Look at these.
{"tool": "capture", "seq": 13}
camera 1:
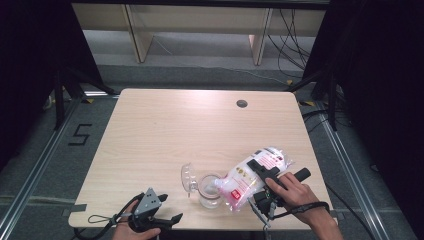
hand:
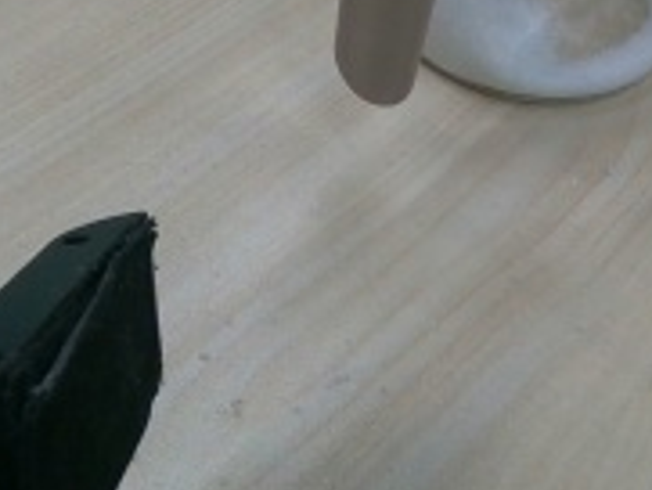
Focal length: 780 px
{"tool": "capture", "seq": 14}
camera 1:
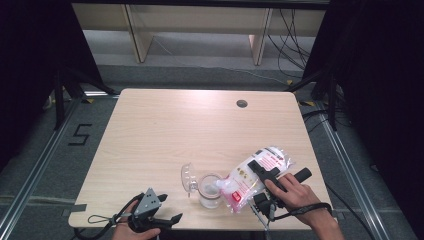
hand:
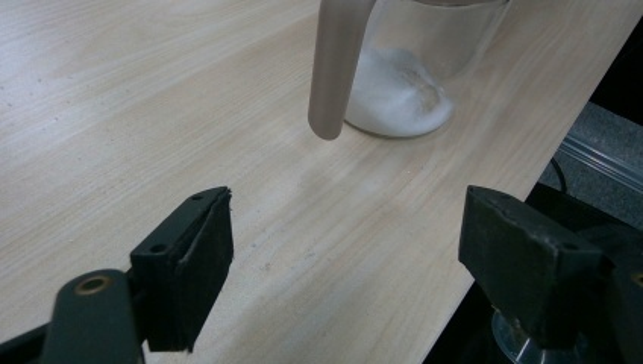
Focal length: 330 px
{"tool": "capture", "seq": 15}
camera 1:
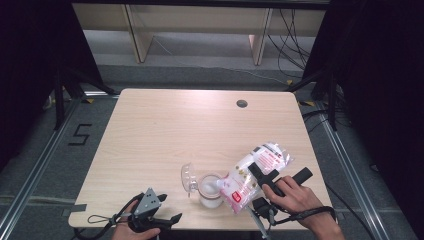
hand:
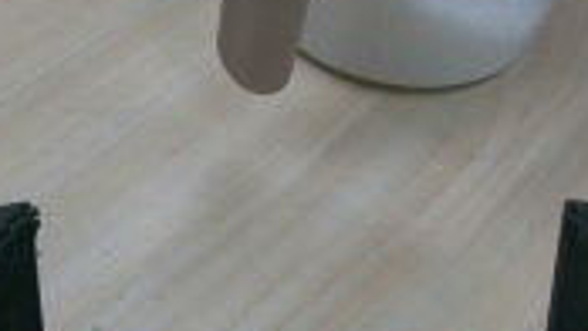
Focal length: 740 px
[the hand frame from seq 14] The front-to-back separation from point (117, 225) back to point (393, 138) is 4.2 centimeters.
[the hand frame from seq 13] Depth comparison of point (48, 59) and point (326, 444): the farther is point (48, 59).
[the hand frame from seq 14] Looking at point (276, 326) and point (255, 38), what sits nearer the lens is point (276, 326).
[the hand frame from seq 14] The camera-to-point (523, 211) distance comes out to 8.0 centimeters.
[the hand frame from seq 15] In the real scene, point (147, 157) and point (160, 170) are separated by 0.5 centimeters, point to point.
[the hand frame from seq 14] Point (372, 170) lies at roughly 16.8 centimeters from the camera.
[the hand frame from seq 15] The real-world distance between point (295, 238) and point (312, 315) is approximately 1.8 centimeters.
